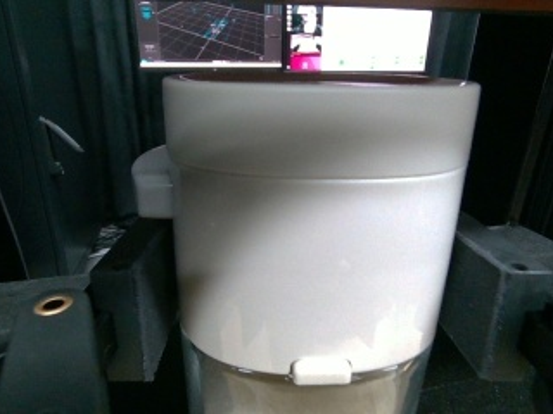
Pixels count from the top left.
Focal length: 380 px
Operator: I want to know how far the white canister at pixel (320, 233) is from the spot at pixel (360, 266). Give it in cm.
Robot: Roughly 1cm in a straight line.
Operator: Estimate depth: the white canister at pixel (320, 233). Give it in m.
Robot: About 0.06m.
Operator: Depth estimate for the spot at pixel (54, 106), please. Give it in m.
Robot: 1.33m, roughly.
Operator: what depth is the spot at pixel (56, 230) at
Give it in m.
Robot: Maybe 1.29m.
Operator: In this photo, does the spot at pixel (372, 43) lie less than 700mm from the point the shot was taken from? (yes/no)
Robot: No.
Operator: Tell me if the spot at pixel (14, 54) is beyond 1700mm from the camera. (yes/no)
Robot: No.
